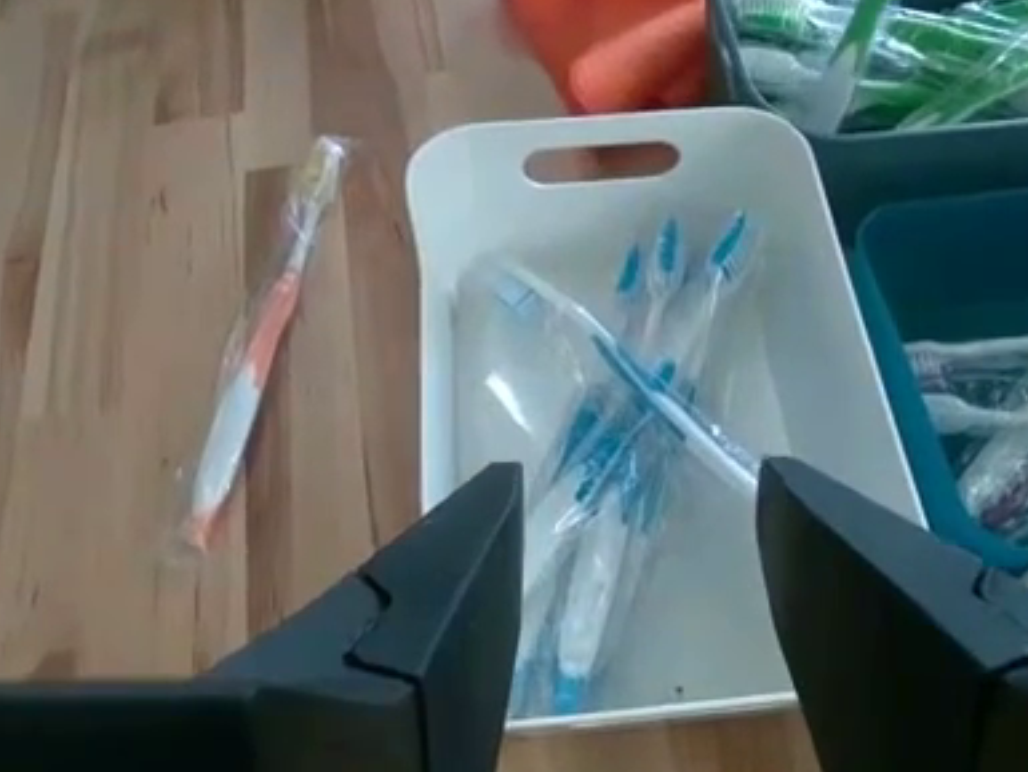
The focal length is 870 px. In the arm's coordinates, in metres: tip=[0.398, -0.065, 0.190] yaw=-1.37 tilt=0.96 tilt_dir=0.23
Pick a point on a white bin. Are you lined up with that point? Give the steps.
White bin: at (695, 666)
Where the gripper would land if lowered vertically: (634, 749)
Offset right in the image ≈ 0.021 m
Offset up in the image ≈ 0.023 m
Image right, in the arm's axes = (cos(yaw), sin(yaw)) = (cos(-1.37), sin(-1.37)) = (0.199, -0.980)
Image up, in the arm's axes = (-sin(yaw), cos(yaw)) = (0.980, 0.199)
Move = offset right · image right + offset up · image up = 0.021 · (0.199, -0.980) + 0.023 · (0.980, 0.199) = (0.027, -0.016) m
New position = tip + move = (0.398, -0.065) + (0.027, -0.016) = (0.425, -0.081) m
Distance to move = √(0.027² + (-0.016)²) = 0.031 m
Lined up (within 0.02 m)? 0.031 ≥ 0.02, so no
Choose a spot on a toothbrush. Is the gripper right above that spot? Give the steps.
Toothbrush: at (316, 185)
Where the gripper would land if lowered vertically: (634, 749)
Offset right in the image ≈ -0.133 m
Offset up in the image ≈ 0.232 m
Image right, in the arm's axes = (cos(yaw), sin(yaw)) = (cos(-1.37), sin(-1.37)) = (0.199, -0.980)
Image up, in the arm's axes = (-sin(yaw), cos(yaw)) = (0.980, 0.199)
Move = offset right · image right + offset up · image up = -0.133 · (0.199, -0.980) + 0.232 · (0.980, 0.199) = (0.201, 0.177) m
New position = tip + move = (0.398, -0.065) + (0.201, 0.177) = (0.599, 0.112) m
Distance to move = √(0.201² + 0.177²) = 0.268 m
Lined up (within 0.02 m)? 0.268 ≥ 0.02, so no
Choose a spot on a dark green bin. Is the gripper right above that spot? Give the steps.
Dark green bin: at (885, 166)
Where the gripper would land if lowered vertically: (634, 749)
Offset right in the image ≈ 0.095 m
Offset up in the image ≈ 0.177 m
Image right, in the arm's axes = (cos(yaw), sin(yaw)) = (cos(-1.37), sin(-1.37)) = (0.199, -0.980)
Image up, in the arm's axes = (-sin(yaw), cos(yaw)) = (0.980, 0.199)
Move = offset right · image right + offset up · image up = 0.095 · (0.199, -0.980) + 0.177 · (0.980, 0.199) = (0.192, -0.058) m
New position = tip + move = (0.398, -0.065) + (0.192, -0.058) = (0.590, -0.123) m
Distance to move = √(0.192² + (-0.058)²) = 0.201 m
Lined up (within 0.02 m)? 0.201 ≥ 0.02, so no
